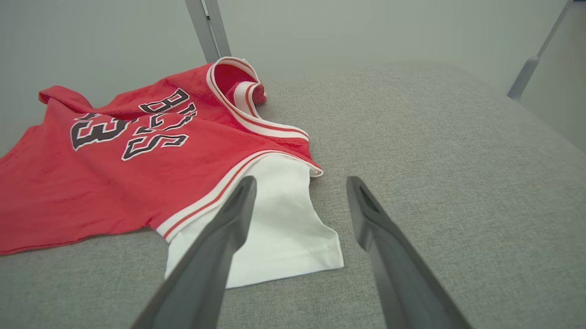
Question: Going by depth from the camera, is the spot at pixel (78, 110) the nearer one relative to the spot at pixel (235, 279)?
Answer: No

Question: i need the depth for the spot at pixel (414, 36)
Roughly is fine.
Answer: ~25 in

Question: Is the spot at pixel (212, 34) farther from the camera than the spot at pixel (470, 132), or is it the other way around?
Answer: The spot at pixel (212, 34)

